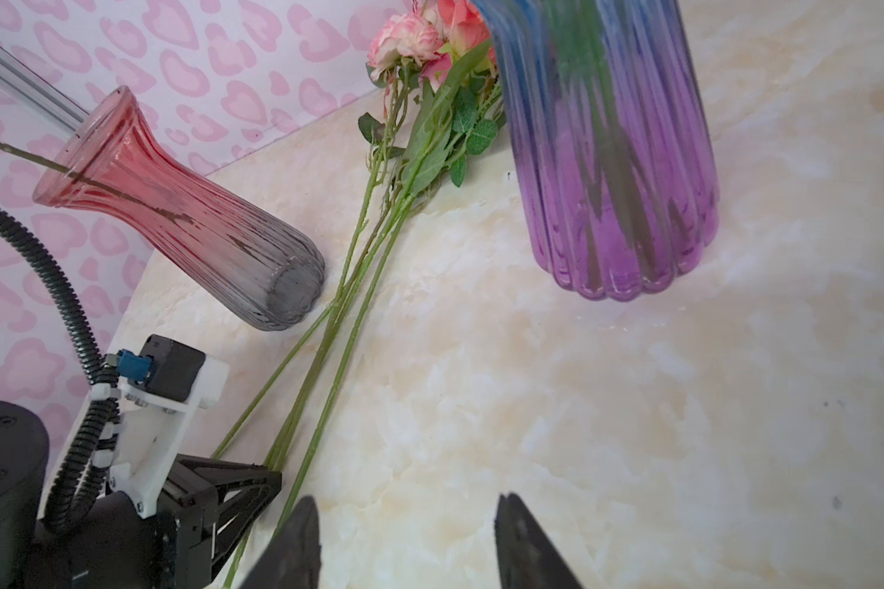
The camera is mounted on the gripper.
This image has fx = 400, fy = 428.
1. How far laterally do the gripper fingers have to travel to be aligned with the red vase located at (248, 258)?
Left: 13.5 centimeters.
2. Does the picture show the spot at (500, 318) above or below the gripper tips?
Above.
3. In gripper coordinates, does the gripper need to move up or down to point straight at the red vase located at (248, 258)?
Down.
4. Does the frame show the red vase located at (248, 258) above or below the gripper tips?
Above.
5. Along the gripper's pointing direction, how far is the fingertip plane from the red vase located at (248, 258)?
26.8 centimeters.
